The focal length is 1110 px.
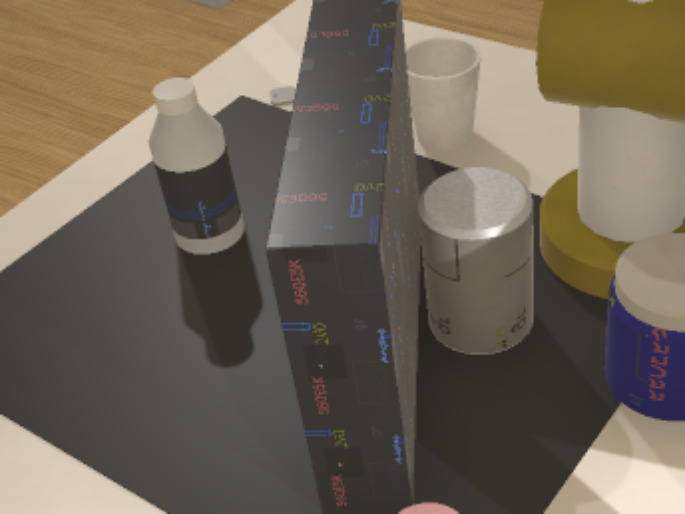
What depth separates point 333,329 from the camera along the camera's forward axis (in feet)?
1.891

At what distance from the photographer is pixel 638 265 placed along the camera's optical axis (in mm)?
666

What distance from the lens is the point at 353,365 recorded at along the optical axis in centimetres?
59.3

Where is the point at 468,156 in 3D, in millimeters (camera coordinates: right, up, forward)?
(107, 85, 937)

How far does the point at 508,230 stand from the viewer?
68.8 centimetres

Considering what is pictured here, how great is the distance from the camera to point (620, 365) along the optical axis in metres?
0.683

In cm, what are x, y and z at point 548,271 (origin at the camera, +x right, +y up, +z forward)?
(15.2, -1.1, 81.2)

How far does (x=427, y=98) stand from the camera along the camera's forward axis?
906 millimetres

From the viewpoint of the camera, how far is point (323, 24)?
2.323ft

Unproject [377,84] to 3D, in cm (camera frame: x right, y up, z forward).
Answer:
(2.0, 10.0, 64.7)

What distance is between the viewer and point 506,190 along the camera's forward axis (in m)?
0.713

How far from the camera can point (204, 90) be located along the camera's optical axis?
3.501 feet
